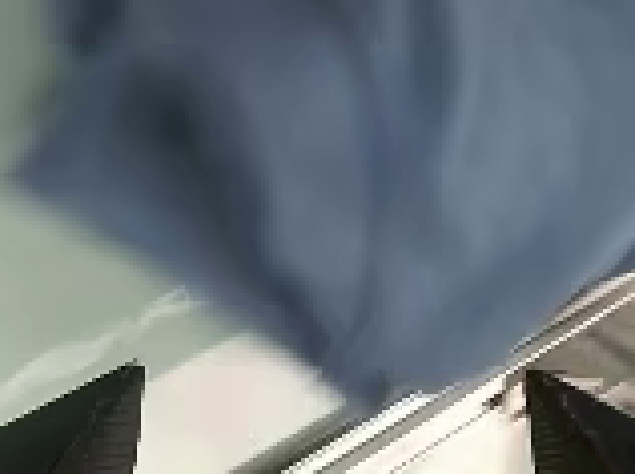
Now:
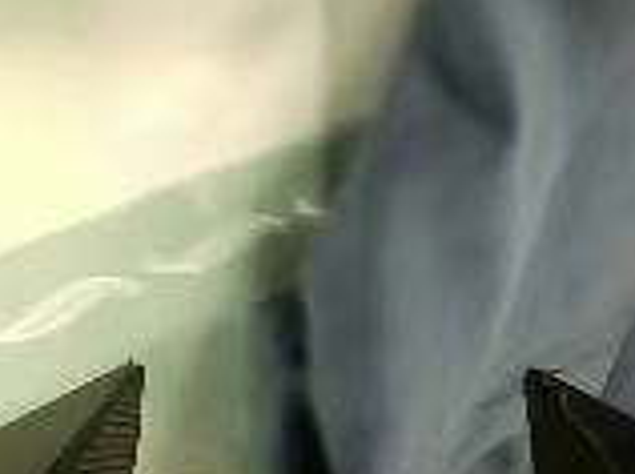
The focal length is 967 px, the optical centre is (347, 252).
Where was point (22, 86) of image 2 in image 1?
out of view
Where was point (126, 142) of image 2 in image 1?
out of view
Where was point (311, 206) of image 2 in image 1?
out of view
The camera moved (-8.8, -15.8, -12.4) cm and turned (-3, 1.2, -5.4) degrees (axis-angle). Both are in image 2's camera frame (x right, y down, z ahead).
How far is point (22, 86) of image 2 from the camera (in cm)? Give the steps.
In image 1: out of view, so can't triangulate
Estimated depth ≈ 17.1 cm
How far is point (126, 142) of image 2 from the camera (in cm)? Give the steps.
In image 1: out of view, so can't triangulate
Estimated depth ≈ 18.8 cm
